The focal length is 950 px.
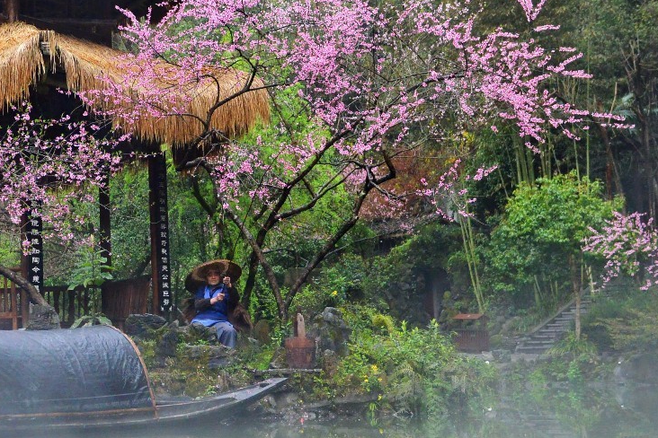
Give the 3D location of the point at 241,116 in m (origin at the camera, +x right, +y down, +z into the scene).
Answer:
(-0.90, -1.06, 9.69)

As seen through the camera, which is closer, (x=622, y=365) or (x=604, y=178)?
(x=622, y=365)

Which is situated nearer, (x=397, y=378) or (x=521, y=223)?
(x=397, y=378)

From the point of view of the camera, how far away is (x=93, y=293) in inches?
433

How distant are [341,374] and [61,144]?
344cm

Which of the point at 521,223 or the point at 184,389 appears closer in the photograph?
the point at 184,389

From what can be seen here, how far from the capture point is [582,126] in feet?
46.6

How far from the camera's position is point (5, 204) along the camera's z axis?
8.57m

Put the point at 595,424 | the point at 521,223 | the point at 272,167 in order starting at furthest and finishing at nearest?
1. the point at 521,223
2. the point at 272,167
3. the point at 595,424

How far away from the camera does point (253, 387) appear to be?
825 centimetres

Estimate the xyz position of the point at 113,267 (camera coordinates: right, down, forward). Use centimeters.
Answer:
(-270, 62, 1172)

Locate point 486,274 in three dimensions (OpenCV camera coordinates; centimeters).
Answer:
(239, 84, 1475)

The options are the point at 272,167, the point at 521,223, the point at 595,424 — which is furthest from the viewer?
the point at 521,223

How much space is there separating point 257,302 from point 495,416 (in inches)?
147

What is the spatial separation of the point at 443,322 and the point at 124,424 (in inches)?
324

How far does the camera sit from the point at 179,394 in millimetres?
8431

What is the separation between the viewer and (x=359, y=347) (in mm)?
8960

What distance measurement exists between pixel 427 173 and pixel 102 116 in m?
7.13

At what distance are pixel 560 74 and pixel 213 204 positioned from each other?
18.6ft

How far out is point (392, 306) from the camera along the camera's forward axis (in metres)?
15.7

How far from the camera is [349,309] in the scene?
35.5ft

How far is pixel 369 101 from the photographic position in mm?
9579

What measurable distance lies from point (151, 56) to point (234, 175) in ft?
4.97
